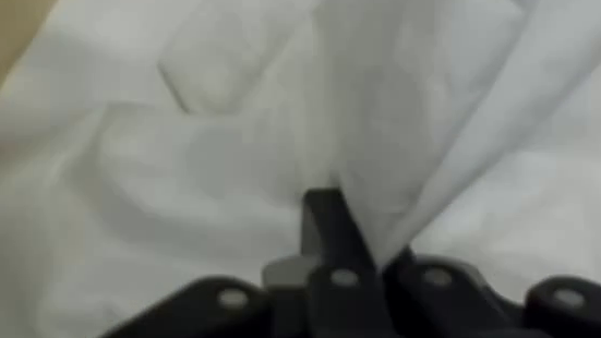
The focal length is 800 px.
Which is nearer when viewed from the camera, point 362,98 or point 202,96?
point 362,98

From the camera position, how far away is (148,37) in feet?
0.604

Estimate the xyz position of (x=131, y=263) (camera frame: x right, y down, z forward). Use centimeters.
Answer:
(-3.8, 2.1, 17.7)

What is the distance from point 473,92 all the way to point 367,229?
3.1 centimetres

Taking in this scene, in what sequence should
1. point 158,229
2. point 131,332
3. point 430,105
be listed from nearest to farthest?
point 131,332 → point 430,105 → point 158,229

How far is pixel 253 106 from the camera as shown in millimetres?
174

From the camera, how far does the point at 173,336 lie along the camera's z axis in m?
0.110

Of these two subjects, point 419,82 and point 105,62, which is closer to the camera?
point 419,82

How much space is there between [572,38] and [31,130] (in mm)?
121

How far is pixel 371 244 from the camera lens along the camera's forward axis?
5.72 inches

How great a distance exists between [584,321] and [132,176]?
0.314 ft

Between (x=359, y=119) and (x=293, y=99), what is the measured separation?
0.067 feet

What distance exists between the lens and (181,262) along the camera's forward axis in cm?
17.5

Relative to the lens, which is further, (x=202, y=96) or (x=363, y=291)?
(x=202, y=96)

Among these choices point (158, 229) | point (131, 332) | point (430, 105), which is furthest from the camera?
point (158, 229)

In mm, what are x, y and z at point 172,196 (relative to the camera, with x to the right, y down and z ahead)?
(-28, 6, 173)

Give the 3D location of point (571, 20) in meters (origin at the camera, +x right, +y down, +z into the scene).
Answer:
(0.047, -0.027, 0.149)

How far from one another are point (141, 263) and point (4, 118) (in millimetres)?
51

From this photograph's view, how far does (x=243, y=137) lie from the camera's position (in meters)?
0.173

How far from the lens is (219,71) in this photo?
183mm

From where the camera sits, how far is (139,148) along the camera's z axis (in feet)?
0.574

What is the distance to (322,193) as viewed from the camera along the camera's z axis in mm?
166

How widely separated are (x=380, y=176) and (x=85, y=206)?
0.069 meters
